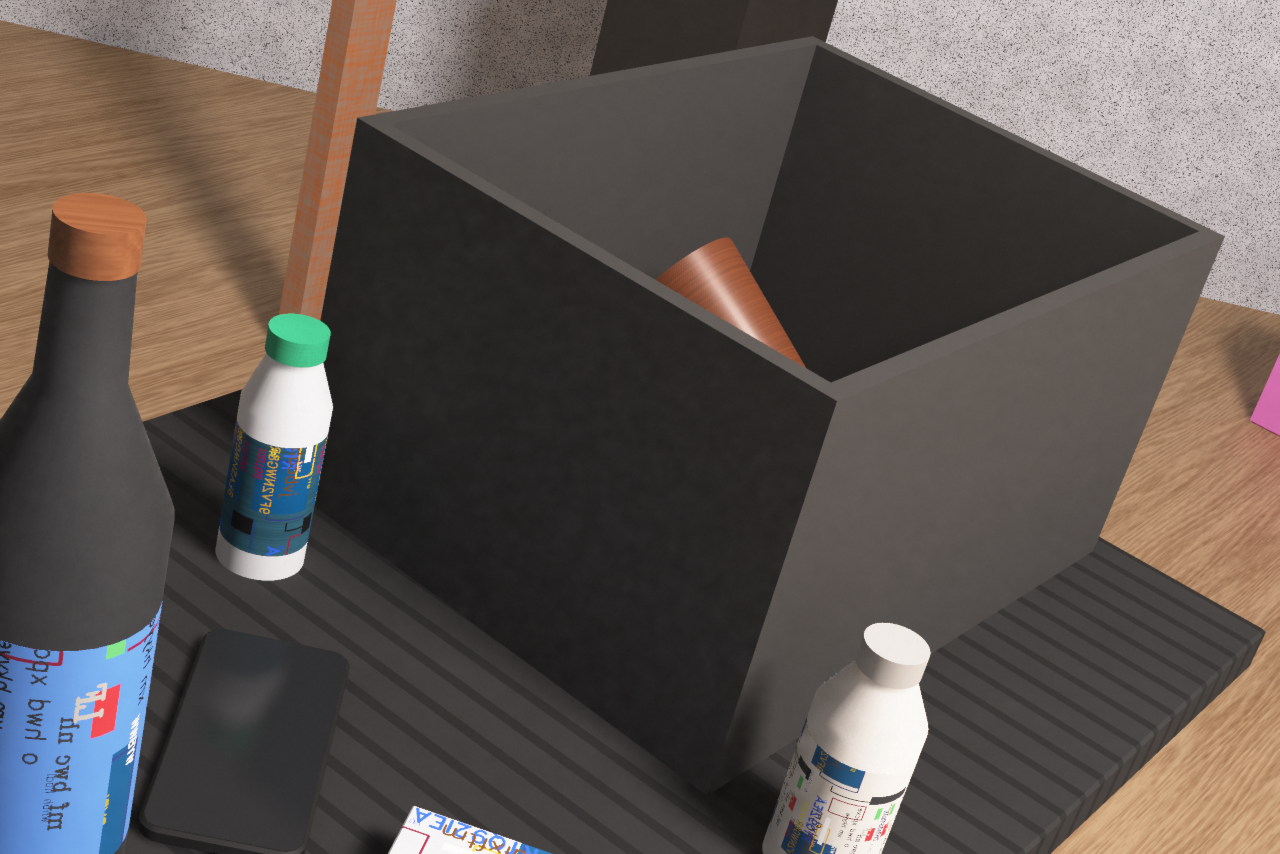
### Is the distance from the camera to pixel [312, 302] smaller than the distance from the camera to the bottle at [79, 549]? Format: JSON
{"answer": false}

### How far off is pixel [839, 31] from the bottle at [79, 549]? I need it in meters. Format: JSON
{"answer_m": 2.97}

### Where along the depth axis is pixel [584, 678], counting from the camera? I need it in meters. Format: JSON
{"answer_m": 0.99}

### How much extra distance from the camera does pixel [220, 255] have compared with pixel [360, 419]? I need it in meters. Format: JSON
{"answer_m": 1.91}

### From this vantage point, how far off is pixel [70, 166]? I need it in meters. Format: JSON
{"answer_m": 3.09}

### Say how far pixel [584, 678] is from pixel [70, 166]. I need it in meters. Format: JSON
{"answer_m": 2.32}

